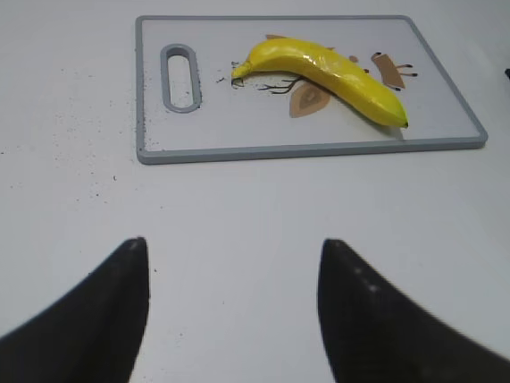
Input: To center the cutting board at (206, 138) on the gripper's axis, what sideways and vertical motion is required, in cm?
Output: left: 2.4, down: 6.4
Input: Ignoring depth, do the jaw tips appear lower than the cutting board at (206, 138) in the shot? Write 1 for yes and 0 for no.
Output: 1
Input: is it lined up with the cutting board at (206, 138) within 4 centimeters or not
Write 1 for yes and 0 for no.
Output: 0
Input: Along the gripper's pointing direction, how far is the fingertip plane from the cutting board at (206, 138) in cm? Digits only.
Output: 31.4
